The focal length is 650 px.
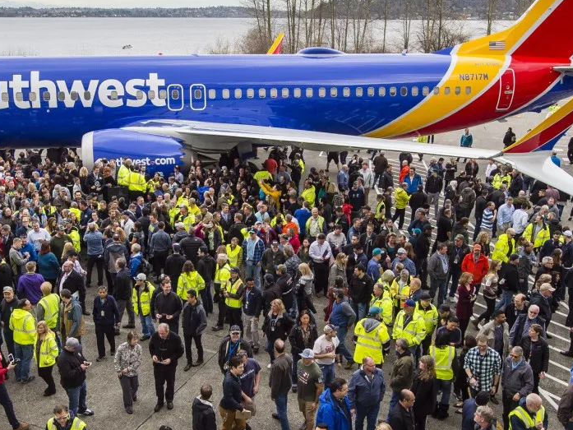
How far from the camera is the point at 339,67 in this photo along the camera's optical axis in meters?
20.5

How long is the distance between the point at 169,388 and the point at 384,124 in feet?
45.6

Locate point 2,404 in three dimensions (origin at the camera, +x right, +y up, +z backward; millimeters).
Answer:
(-3943, -2626, -8660)

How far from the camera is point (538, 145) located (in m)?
14.9

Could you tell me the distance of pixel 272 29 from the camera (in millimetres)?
61310

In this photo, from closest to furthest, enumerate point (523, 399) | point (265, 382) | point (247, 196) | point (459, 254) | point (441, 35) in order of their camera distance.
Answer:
point (523, 399) < point (265, 382) < point (459, 254) < point (247, 196) < point (441, 35)

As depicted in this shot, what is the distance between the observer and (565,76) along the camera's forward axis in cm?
2117

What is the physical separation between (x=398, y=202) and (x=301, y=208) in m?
3.00

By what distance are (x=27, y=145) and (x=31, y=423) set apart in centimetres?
1326

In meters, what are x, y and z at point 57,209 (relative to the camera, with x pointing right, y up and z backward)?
(-5.36, 0.13, -14.98)

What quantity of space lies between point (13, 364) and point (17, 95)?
11.0 metres

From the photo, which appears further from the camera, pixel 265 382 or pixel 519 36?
pixel 519 36

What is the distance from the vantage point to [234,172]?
20376 mm

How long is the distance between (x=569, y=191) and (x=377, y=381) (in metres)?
7.98

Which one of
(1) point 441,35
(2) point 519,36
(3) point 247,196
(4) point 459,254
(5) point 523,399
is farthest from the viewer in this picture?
(1) point 441,35

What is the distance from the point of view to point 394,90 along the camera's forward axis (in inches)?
811

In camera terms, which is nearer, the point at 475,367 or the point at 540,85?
the point at 475,367

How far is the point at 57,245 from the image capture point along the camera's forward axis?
1213cm

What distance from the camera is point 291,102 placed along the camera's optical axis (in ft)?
66.9

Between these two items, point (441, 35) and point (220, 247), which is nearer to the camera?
point (220, 247)

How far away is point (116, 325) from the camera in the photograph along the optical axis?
10573mm

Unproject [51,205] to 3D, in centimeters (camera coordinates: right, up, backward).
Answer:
(-554, 21, -1505)

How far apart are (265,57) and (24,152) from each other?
36.3 feet
